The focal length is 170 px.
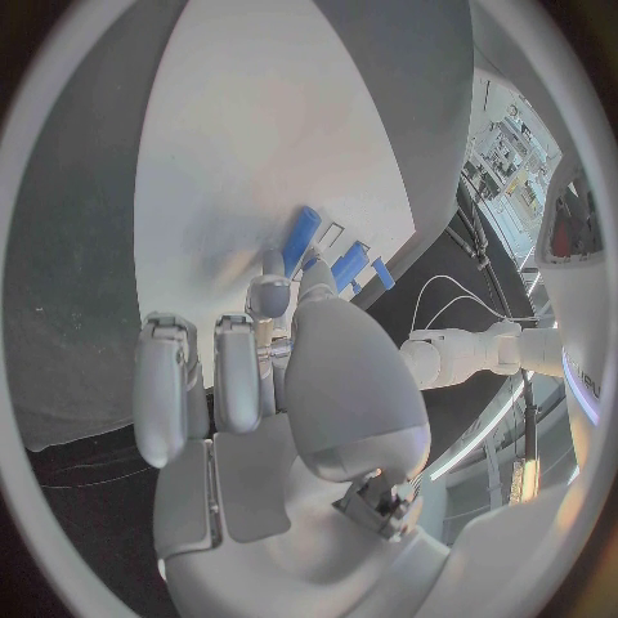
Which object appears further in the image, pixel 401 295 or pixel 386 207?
pixel 401 295

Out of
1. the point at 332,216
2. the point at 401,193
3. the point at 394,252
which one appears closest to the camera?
the point at 332,216

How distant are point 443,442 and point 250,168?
4.315ft

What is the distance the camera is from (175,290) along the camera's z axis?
0.311 ft

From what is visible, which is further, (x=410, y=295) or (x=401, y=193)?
(x=410, y=295)

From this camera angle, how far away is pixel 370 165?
109mm

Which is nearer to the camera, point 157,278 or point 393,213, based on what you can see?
point 157,278

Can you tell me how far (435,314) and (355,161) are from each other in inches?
28.19

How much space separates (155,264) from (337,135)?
0.384 feet

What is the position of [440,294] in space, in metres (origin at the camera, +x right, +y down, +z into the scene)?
(0.569, -0.046, 0.576)

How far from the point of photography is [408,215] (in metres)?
0.22

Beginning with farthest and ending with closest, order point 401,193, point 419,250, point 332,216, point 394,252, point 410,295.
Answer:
point 410,295 → point 419,250 → point 394,252 → point 401,193 → point 332,216

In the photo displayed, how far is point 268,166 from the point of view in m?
0.07

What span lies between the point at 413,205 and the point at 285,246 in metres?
0.21

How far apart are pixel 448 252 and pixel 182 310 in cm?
84.2

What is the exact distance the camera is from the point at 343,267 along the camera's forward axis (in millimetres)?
157

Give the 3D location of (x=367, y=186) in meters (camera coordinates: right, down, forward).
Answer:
(0.055, -0.082, 0.125)

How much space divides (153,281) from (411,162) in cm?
22.7

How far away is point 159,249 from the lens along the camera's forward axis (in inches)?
2.73

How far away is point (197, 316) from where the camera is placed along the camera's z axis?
126 mm

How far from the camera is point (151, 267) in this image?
7.2cm

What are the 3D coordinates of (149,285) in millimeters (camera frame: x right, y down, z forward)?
(-90, -11, 79)

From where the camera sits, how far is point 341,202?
126mm
